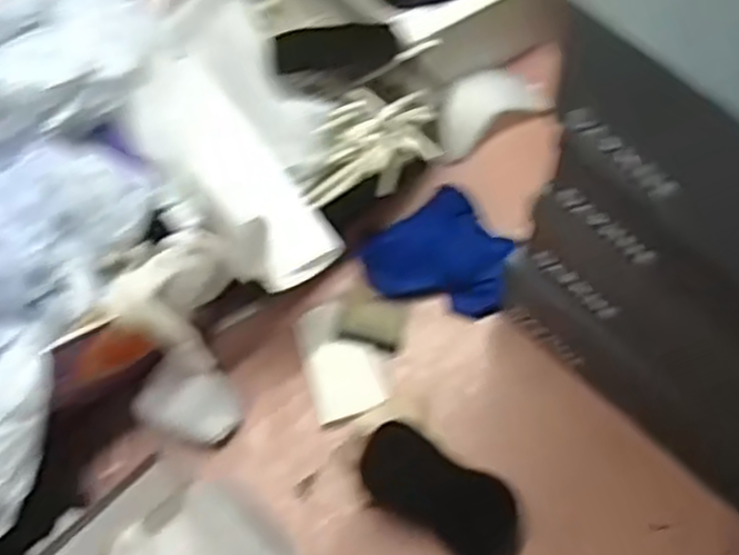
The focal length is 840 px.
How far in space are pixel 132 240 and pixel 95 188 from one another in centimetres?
4.7

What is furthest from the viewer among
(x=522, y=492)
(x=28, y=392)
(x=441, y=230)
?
(x=441, y=230)

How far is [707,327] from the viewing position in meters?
0.533

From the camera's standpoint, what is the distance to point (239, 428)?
0.697 m

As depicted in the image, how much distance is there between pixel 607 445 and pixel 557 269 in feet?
0.494

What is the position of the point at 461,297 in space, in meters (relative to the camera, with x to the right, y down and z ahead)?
(0.083, 0.016, 0.753)

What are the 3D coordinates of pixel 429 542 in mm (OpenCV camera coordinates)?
(47, 200, 669)

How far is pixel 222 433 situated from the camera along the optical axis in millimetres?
687

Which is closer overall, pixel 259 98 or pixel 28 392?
pixel 28 392

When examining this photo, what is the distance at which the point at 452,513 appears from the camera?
2.167 ft

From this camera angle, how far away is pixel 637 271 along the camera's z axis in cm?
55.6

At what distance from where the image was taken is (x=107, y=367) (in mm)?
631

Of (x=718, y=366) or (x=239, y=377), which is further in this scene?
(x=239, y=377)

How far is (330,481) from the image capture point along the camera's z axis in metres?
0.689

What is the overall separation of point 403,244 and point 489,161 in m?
0.129

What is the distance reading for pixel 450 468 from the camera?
65.6 cm

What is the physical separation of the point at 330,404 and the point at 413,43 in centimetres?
33.0

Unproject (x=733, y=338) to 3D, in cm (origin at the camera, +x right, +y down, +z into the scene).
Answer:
(22.4, 3.6, 51.5)

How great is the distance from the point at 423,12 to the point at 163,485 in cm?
46.0

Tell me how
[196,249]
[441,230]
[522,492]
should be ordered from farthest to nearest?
1. [441,230]
2. [522,492]
3. [196,249]

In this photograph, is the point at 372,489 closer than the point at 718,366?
No

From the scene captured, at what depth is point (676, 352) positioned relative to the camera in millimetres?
594

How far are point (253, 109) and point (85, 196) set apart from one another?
166 millimetres
